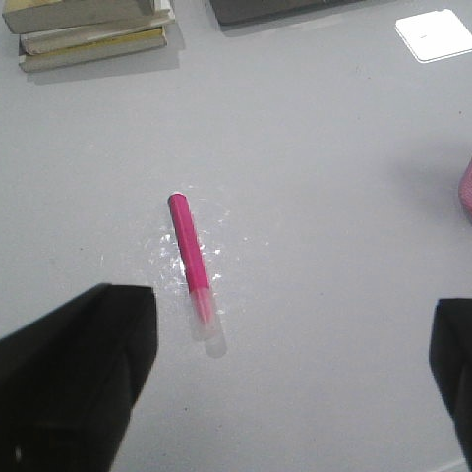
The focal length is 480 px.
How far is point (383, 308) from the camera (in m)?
0.36
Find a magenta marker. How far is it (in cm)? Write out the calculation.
Location: (201, 295)
Edge pixels: (174, 194), (212, 337)
Apparent size = sqrt((212 - 174)^2 + (337 - 194)^2) = 148 px
Real size: about 12.2 cm
Depth = focal length * real size / apparent size = 480 * 12.2 / 148 = 39.6 cm
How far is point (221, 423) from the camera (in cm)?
32.0
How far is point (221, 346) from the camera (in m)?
0.35
